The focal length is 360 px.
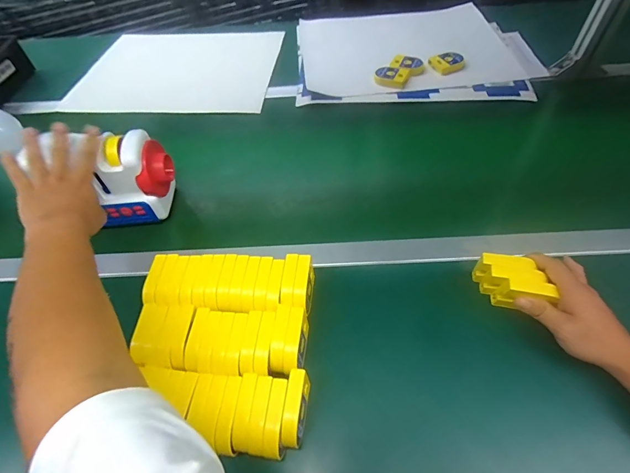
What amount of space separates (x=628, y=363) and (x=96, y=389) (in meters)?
0.497

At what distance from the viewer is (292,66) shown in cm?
83.4

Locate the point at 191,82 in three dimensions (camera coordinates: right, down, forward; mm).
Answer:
(-310, -386, 894)

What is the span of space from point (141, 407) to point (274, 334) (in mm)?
200

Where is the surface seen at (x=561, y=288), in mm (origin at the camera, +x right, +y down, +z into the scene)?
(288, 60, 416)

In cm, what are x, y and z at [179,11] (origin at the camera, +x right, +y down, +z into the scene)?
(-41.8, -69.7, 110.4)

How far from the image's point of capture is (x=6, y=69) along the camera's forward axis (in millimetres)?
815

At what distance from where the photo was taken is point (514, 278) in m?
0.434

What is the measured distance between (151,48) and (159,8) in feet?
0.679

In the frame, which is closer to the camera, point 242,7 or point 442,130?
point 442,130

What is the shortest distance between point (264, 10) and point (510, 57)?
71.1 centimetres

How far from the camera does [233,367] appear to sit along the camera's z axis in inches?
15.73

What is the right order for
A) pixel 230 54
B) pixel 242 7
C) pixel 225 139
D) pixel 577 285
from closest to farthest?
pixel 577 285
pixel 225 139
pixel 230 54
pixel 242 7

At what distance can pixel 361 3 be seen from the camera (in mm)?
1084

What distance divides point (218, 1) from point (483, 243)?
1047 millimetres

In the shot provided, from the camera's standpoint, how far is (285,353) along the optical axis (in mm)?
403

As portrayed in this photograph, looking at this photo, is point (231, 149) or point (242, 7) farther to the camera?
point (242, 7)

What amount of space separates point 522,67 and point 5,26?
1.483 metres

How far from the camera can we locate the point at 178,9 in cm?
110.1

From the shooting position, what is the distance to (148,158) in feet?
1.720

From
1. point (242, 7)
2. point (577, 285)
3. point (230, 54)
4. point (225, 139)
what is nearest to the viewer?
point (577, 285)

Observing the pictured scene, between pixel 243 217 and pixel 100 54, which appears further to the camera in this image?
pixel 100 54

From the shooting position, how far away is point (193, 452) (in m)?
0.217
